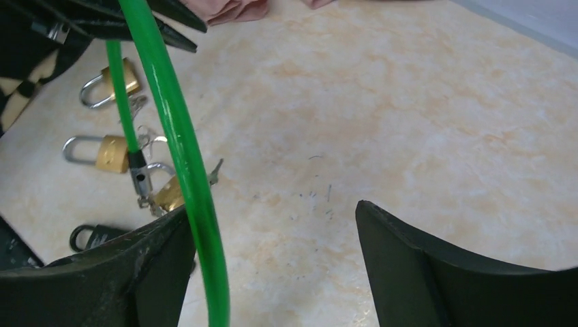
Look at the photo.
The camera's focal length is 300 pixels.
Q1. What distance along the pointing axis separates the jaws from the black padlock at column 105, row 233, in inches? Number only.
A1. 4.3

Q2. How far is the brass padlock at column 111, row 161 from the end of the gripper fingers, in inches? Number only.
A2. 15.4

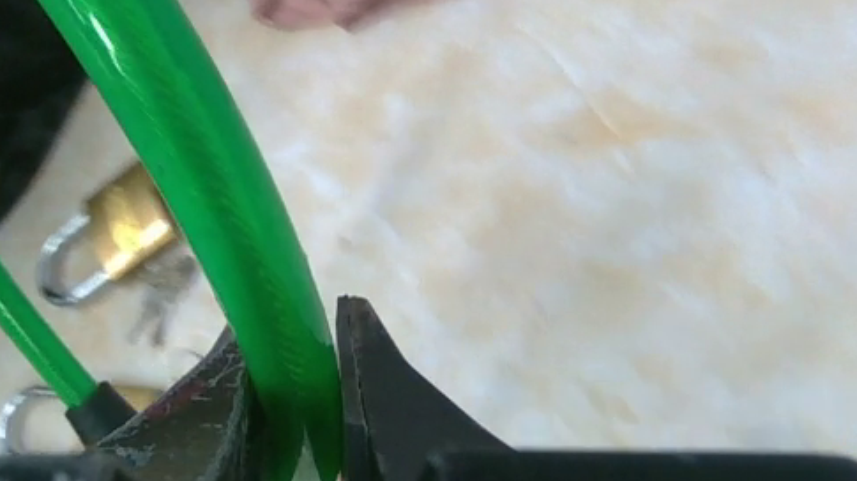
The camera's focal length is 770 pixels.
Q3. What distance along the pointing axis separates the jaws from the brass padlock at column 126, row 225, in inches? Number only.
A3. 8.0

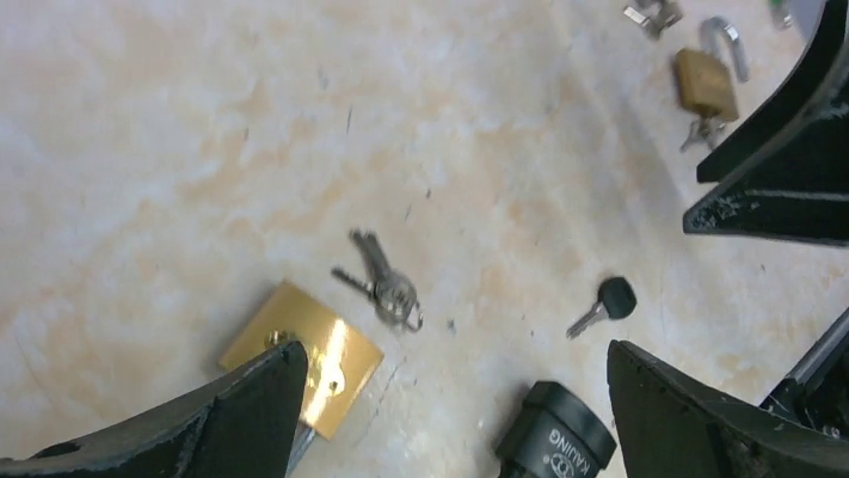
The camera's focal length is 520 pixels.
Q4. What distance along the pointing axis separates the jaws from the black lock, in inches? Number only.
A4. 1.0

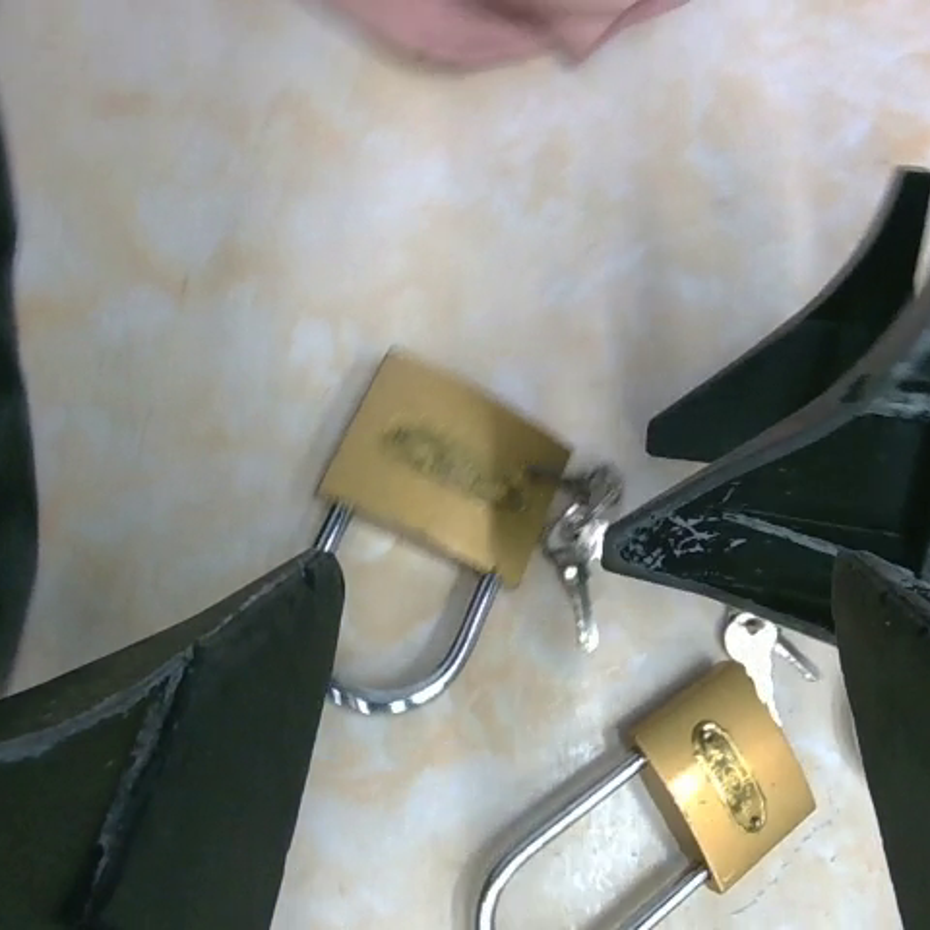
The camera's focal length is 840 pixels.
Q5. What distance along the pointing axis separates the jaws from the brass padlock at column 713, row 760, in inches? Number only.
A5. 0.6

